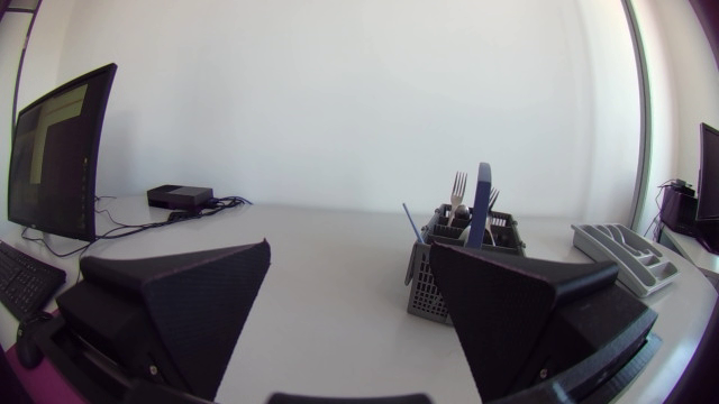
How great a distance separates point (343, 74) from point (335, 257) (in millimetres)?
539

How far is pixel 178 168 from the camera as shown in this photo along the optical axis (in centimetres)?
83.5

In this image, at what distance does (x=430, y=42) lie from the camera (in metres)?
0.70

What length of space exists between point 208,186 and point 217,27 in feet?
1.97

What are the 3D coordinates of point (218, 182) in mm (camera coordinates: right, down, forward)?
(-469, -3, 832)

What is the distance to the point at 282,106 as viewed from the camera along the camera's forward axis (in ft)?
2.51

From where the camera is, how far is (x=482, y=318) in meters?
0.06

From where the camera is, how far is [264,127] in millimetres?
781

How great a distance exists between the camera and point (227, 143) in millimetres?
801

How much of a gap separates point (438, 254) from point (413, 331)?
0.861 feet

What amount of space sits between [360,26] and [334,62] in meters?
0.15

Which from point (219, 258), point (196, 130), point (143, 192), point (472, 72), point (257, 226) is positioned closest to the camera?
point (219, 258)

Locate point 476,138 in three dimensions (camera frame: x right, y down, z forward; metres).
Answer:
(0.418, -0.146, 0.750)

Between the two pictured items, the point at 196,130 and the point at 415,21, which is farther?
the point at 196,130

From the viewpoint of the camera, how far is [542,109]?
0.71 m

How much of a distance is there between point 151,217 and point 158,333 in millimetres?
811

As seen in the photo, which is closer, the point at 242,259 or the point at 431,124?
the point at 242,259

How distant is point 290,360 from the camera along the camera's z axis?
236 millimetres

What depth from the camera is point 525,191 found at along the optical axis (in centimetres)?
76.5

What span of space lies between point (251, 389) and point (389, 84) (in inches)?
31.05

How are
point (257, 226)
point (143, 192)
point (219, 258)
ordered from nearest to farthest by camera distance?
1. point (219, 258)
2. point (257, 226)
3. point (143, 192)

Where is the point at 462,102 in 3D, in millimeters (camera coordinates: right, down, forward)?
(363, -259, 732)

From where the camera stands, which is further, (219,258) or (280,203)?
(280,203)
